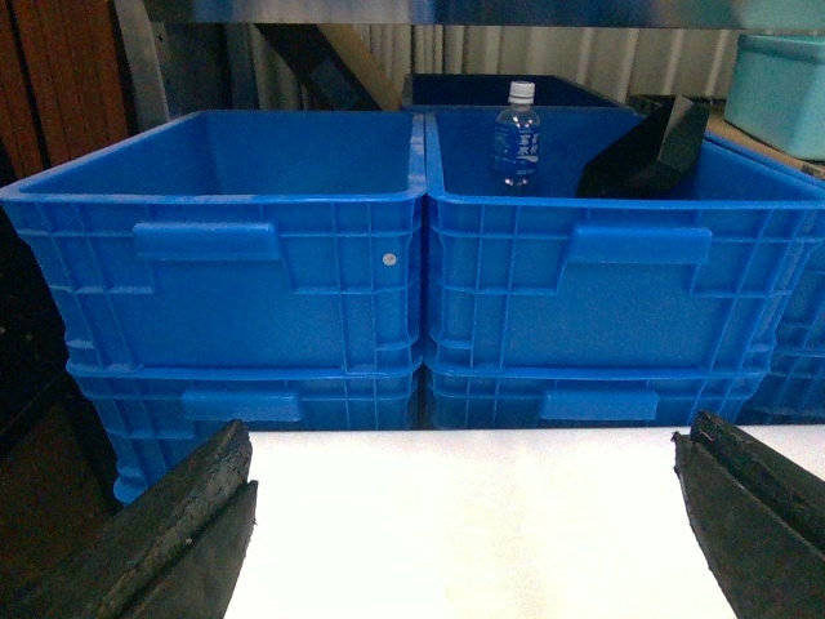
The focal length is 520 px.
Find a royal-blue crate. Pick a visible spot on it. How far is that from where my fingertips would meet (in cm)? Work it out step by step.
Where the fingertips would meet: at (469, 439), depth: about 10.0 cm
Royal-blue crate: at (222, 239), depth: about 36.6 cm
Ahead = object depth - fingertip depth = 36.6 - 10.0 = 26.6 cm
Right of the fingertips: about -15.1 cm
Down from the fingertips: about -8.1 cm
Straight-line distance = sqrt(ahead^2 + right^2 + down^2) = sqrt(26.6^2 + (-15.1)^2 + (-8.1)^2) = 31.6 cm
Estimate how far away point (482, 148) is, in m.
0.73
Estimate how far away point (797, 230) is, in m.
0.38
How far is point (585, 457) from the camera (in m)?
0.43
